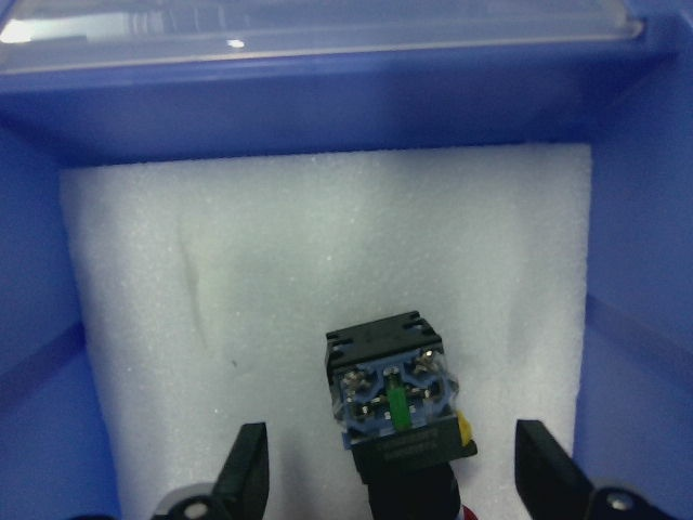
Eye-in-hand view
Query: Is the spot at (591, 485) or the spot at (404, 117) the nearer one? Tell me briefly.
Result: The spot at (591, 485), it seems.
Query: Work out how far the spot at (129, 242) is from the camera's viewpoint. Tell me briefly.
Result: About 164 millimetres from the camera.
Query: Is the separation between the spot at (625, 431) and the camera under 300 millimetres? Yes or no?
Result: yes
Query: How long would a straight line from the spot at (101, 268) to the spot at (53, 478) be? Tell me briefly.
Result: 66 millimetres or so.
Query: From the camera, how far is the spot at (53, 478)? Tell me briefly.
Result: 153 millimetres from the camera.
